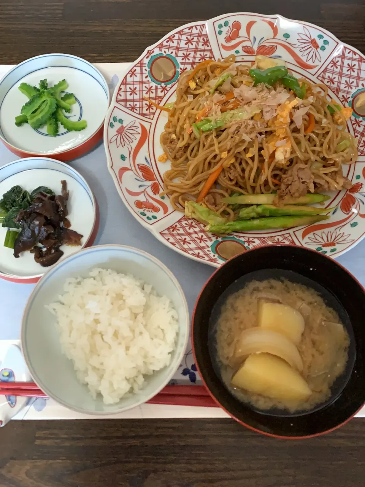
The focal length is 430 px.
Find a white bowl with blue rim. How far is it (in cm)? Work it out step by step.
Position in the image: (49, 335)
Edges: (42, 389), (153, 257)
Span in pixels = sqrt((153 - 42)^2 + (389 - 257)^2) = 172 px
True span: about 11.8 cm
Depth = focal length * true span / span in pixels = 430 * 11.8 / 172 = 29.5 cm
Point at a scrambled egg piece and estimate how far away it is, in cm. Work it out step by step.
Position in the image: (283, 116)
Edges: (276, 140), (295, 97)
Span in pixels = sqrt((295 - 276)^2 + (140 - 97)^2) = 47 px
True span: about 4.0 cm
Depth = focal length * true span / span in pixels = 430 * 4.0 / 47 = 36.6 cm
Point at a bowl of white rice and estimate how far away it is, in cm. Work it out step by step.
Position in the image: (104, 330)
Edges: (48, 394), (163, 265)
Span in pixels = sqrt((163 - 48)^2 + (394 - 265)^2) = 173 px
True span: about 11.8 cm
Depth = focal length * true span / span in pixels = 430 * 11.8 / 173 = 29.3 cm
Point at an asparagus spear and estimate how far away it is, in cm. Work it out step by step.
Position in the image: (264, 223)
Edges: (206, 229), (328, 217)
Span in pixels = sqrt((328 - 206)^2 + (229 - 217)^2) = 123 px
True span: about 10.2 cm
Depth = focal length * true span / span in pixels = 430 * 10.2 / 123 = 35.7 cm
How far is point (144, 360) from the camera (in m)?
0.292
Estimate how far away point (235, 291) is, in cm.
29.8
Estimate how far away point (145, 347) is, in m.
0.292
